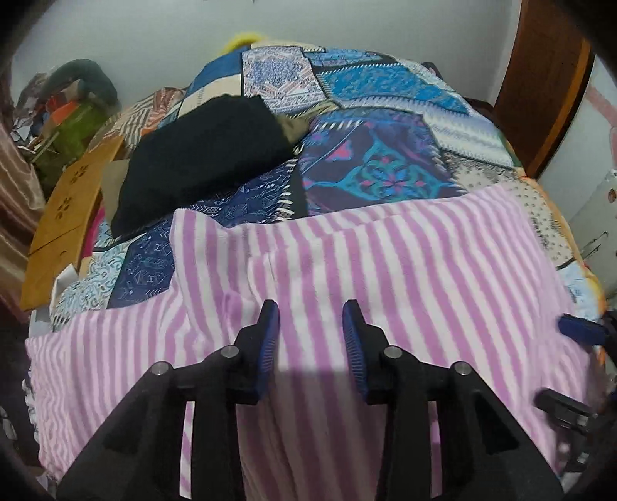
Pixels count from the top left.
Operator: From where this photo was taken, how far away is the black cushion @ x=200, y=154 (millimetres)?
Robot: 247 millimetres
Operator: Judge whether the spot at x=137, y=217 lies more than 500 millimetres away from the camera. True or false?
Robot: false
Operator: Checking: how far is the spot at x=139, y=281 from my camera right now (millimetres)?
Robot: 180 millimetres
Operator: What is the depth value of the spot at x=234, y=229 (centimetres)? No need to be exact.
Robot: 15 centimetres
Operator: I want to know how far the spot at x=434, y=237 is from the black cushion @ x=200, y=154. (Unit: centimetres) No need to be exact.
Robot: 26 centimetres
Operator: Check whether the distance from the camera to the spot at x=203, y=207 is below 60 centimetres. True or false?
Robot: true
